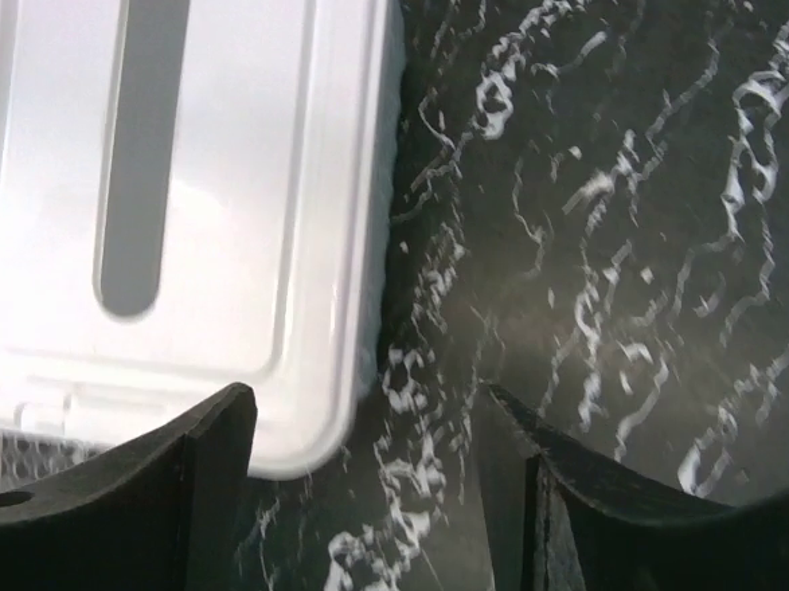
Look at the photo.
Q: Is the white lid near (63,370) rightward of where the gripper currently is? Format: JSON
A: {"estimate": false}
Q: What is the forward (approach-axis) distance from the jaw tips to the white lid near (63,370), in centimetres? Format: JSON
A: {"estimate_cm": 7.6}
